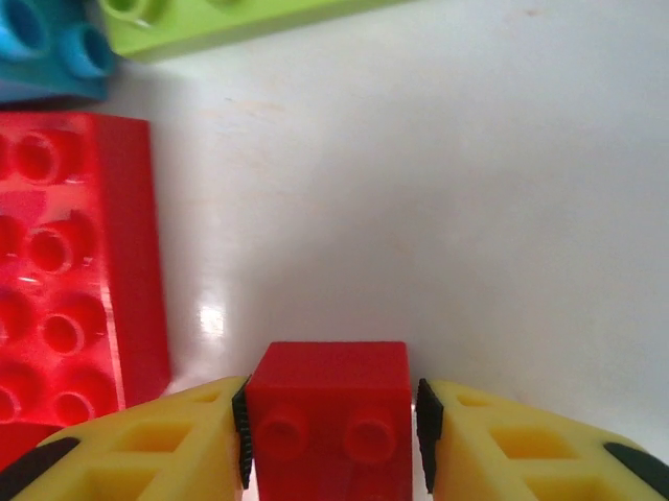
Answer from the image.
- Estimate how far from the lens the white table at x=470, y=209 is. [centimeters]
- Close to 8.4 centimeters.
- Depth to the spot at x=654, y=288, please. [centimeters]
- The spot at x=654, y=288 sits about 8.3 centimeters away.
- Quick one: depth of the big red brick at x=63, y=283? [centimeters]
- Its depth is about 8.0 centimeters.
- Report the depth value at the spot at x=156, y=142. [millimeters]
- I'd say 89 millimeters.
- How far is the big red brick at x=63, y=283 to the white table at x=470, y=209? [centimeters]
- ~8.3 centimeters
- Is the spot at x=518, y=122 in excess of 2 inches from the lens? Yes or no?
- Yes.
